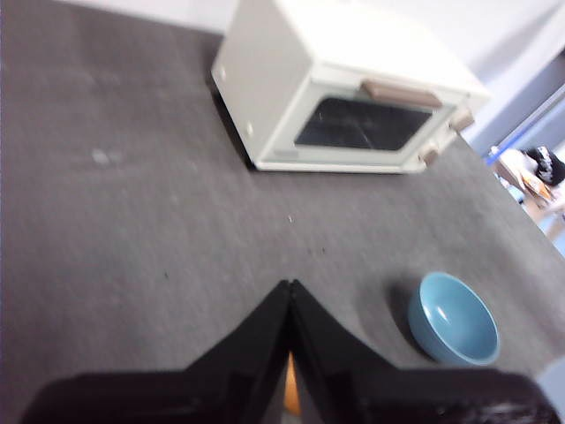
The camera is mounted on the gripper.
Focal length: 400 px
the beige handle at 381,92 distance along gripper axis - 38 centimetres
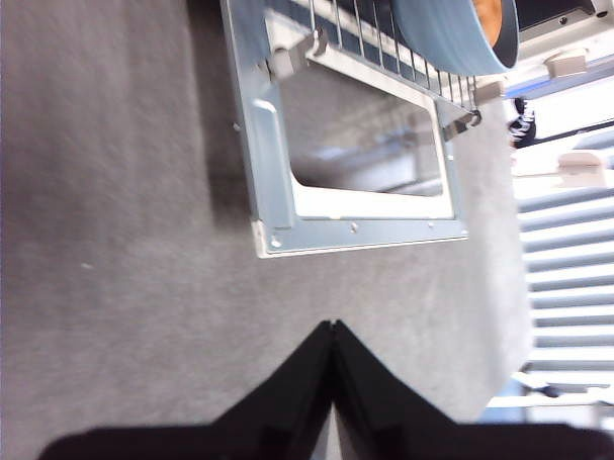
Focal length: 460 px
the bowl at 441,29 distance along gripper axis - 21 centimetres
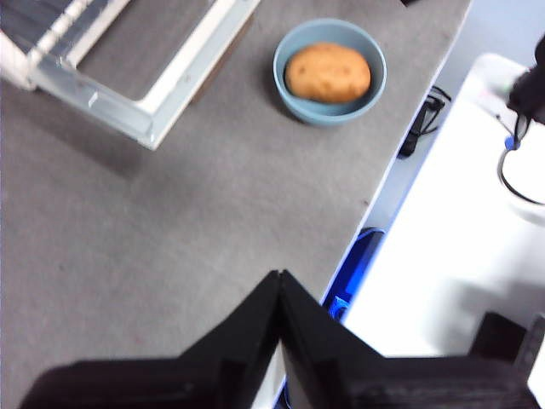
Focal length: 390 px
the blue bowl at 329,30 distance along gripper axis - 37 centimetres
